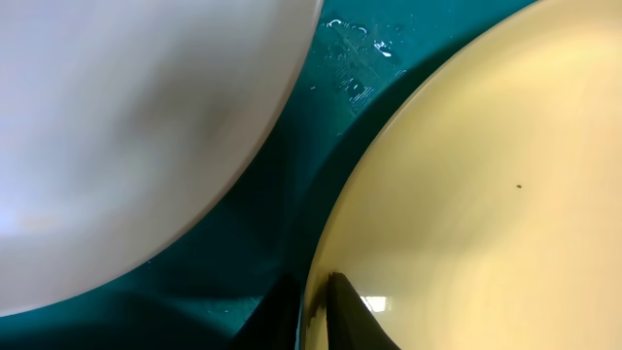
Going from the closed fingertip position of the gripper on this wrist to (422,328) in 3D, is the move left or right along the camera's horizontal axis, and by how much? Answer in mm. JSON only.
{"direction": "right", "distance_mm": 37}

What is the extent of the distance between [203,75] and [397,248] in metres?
0.074

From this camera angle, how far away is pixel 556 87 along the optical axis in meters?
0.092

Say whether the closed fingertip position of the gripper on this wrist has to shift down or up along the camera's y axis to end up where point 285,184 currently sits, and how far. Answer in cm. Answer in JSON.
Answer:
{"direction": "up", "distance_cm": 3.1}

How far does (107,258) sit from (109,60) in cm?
5.1

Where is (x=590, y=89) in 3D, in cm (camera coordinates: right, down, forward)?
(8.3, -2.6, 9.4)

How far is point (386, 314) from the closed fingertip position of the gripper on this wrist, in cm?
2.7

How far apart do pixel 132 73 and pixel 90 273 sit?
0.052 m

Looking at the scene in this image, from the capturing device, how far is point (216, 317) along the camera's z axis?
10.2 centimetres

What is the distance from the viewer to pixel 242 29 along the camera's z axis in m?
0.082

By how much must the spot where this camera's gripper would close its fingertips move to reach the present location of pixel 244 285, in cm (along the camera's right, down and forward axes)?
(-2.1, 0.1, 0.6)

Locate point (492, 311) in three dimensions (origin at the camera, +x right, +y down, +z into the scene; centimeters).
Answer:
(6.1, 4.6, 10.6)

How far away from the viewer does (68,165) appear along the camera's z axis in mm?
85

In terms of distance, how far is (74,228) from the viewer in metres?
0.086

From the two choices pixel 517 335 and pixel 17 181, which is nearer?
pixel 17 181

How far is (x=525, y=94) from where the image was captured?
0.300 ft

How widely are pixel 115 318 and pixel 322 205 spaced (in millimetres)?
75

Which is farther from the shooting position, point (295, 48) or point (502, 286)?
point (502, 286)

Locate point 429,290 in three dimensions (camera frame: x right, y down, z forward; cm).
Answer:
(3.7, 3.6, 10.0)

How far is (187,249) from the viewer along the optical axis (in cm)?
9.7

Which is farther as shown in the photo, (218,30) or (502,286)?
(502,286)

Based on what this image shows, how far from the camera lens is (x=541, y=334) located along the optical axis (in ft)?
0.363

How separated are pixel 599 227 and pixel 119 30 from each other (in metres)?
0.157

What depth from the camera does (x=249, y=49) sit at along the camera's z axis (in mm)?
83

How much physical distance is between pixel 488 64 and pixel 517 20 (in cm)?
1.4
